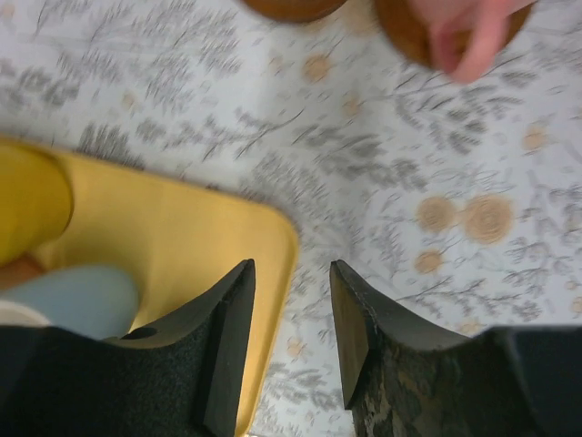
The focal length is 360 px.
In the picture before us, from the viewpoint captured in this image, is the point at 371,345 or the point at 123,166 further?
the point at 123,166

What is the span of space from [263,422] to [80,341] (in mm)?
333

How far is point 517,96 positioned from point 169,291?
0.310m

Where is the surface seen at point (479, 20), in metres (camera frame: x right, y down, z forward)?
(0.085, -0.092, 0.160)

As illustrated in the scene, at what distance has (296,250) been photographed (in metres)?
0.273

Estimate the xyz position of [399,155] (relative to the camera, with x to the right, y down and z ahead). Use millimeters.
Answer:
(80, -51, 270)

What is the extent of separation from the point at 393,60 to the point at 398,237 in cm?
13.2

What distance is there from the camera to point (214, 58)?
0.262 m

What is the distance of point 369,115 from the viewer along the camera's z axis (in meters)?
0.265

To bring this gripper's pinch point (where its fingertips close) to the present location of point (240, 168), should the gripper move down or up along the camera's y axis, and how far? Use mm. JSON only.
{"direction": "up", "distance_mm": 60}

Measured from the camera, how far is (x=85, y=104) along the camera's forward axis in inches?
10.75

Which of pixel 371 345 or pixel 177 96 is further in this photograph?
pixel 177 96

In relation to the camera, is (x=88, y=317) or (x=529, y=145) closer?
(x=88, y=317)

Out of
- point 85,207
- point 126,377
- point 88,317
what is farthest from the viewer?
point 85,207

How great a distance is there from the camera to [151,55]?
26.4cm

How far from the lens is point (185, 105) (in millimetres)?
270

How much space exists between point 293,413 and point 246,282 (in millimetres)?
248

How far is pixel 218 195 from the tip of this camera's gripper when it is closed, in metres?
0.145

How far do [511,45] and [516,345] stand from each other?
291 mm

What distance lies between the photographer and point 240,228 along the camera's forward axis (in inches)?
11.17

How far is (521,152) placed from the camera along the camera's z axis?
265 millimetres

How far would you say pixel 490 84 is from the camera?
0.257 meters

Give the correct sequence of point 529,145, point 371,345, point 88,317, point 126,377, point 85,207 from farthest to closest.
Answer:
point 85,207 > point 529,145 > point 88,317 > point 371,345 > point 126,377

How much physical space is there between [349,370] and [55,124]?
0.295 m

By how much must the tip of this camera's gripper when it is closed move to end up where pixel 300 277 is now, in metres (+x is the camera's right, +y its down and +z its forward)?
(0.006, 0.026, 0.143)

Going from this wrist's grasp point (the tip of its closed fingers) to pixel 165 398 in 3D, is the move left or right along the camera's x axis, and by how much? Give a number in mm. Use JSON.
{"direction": "left", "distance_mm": 20}

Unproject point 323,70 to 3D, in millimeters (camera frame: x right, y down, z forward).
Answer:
(21, -112, 260)
